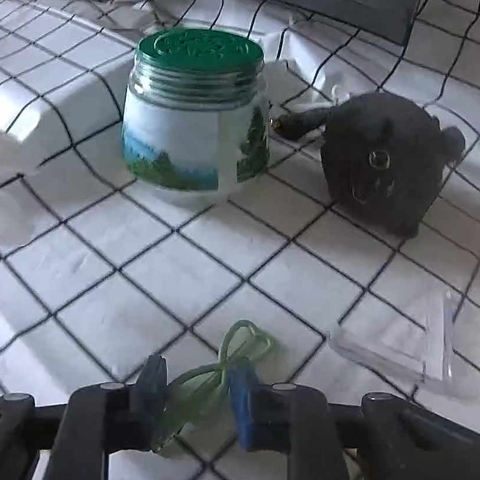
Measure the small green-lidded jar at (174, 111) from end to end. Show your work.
Actual size ≈ 7.5 cm
Endpoints: (124, 111), (268, 111)
Size in pixels = 268 - 124 = 144 px
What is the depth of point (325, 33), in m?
0.330
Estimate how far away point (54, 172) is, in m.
0.251
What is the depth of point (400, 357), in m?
0.178
